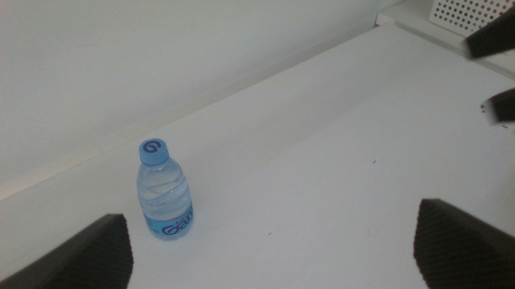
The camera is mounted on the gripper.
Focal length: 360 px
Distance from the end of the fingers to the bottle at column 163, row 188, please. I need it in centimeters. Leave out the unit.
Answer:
34.6
